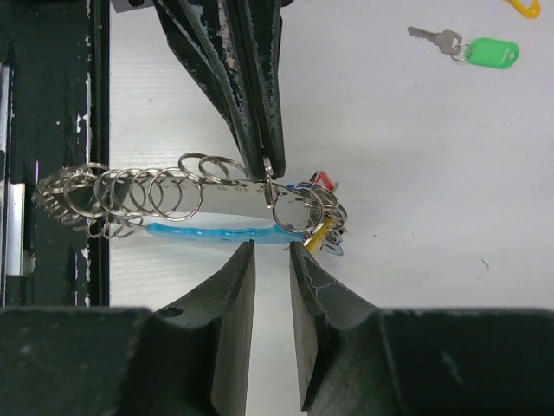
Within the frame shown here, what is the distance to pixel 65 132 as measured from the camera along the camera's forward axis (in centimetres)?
26.6

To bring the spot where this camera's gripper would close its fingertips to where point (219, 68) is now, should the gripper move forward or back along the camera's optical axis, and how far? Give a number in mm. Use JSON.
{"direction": "back", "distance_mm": 47}

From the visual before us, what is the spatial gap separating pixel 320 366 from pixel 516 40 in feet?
1.293

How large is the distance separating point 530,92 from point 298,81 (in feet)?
0.721

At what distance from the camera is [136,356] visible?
31mm

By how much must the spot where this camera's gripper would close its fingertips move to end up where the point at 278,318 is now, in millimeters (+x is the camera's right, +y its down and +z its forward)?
(3, 67, 111)

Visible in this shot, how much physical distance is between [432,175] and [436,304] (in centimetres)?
10.8

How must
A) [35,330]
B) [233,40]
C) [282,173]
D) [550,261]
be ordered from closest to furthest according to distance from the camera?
[35,330]
[233,40]
[282,173]
[550,261]

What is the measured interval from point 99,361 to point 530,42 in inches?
16.79

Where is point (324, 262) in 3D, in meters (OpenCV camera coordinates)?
(0.038, 0.042, 0.271)

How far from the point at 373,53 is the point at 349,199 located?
13.8 cm

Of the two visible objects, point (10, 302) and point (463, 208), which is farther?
point (463, 208)

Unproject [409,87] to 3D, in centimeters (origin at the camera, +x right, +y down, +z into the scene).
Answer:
(11.9, -10.9, 30.2)

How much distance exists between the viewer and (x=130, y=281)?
0.255 m

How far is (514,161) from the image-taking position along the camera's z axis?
301 millimetres

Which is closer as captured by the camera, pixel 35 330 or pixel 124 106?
pixel 35 330

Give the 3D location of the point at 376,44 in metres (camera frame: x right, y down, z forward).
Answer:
(0.091, -0.150, 0.306)

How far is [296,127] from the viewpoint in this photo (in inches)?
11.27

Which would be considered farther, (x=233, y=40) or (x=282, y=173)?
(x=282, y=173)

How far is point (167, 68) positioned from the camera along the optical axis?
0.933ft

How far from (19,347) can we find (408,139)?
1.004 feet

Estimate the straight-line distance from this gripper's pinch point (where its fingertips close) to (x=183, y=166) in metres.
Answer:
0.139

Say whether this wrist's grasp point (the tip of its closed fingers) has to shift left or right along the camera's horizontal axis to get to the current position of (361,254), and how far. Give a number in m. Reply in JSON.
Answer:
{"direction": "right", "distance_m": 0.070}

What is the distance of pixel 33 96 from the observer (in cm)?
26.7

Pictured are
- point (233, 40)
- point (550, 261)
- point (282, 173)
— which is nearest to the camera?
point (233, 40)

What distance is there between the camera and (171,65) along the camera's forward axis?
0.285m

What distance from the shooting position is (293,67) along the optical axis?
29.5cm
